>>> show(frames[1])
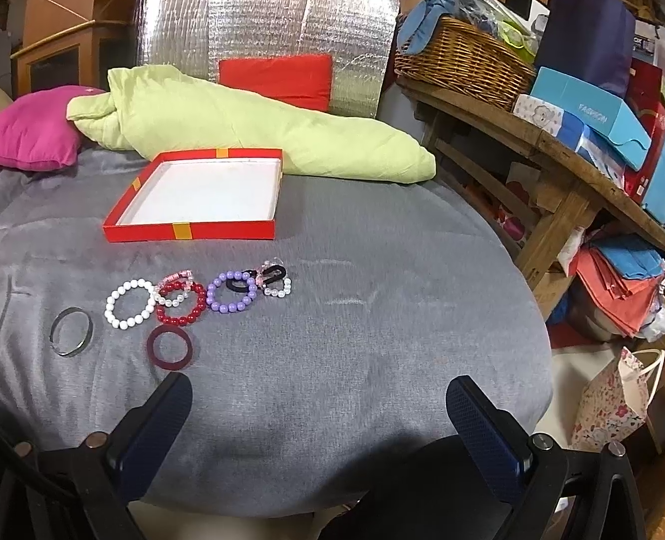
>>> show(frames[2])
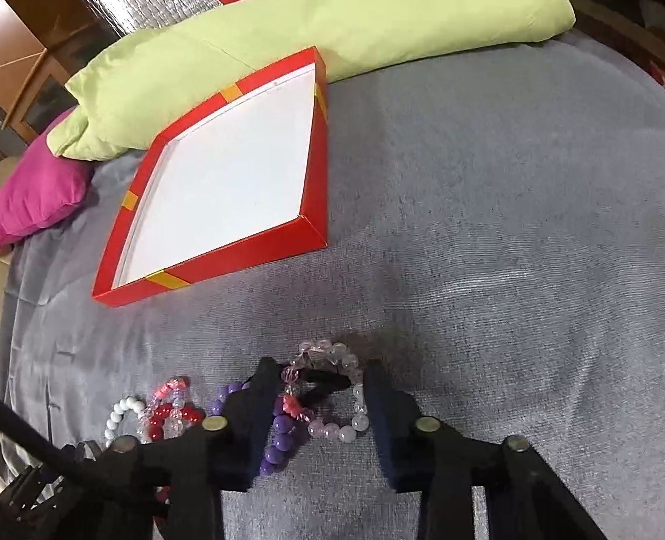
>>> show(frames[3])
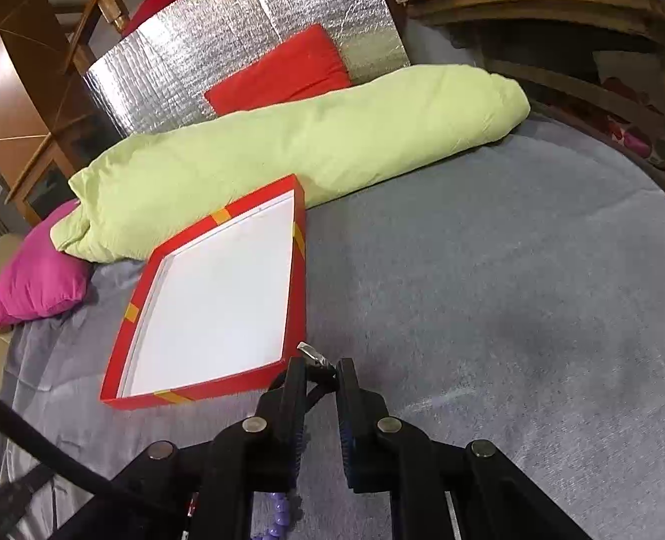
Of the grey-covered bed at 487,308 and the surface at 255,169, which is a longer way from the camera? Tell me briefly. Farther: the surface at 255,169
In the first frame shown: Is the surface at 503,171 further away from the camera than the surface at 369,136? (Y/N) Y
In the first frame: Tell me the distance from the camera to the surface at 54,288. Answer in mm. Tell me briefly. Estimated at 274mm.
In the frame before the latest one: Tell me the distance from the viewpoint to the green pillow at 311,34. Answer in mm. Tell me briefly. Estimated at 276mm.
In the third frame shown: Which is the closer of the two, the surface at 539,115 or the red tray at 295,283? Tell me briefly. The red tray at 295,283 is the nearer one.
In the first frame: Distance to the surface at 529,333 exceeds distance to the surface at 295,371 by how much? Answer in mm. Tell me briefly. My estimate is 108mm.
